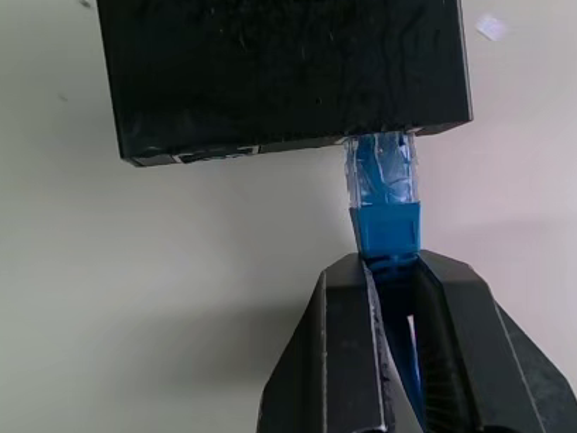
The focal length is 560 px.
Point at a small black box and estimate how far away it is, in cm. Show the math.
Pixel: (268, 28)
Opposite edges: (103, 37), (458, 1)
Size in pixels = √((458 − 103)² + (37 − 1)²) = 357 px
Actual size ≈ 5.0 cm
Depth = focal length × actual size / size in pixels = 560 × 5.0 / 357 = 7.8 cm
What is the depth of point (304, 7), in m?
0.077
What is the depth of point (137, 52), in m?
0.075
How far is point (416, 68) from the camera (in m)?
0.080
